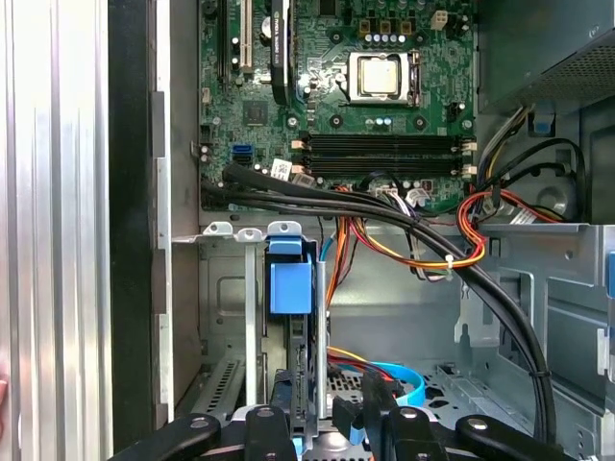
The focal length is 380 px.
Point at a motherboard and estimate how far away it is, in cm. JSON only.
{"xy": [328, 93], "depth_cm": 33.6}
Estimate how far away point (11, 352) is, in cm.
34.7
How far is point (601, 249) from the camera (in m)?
0.201
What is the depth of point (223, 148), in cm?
33.2
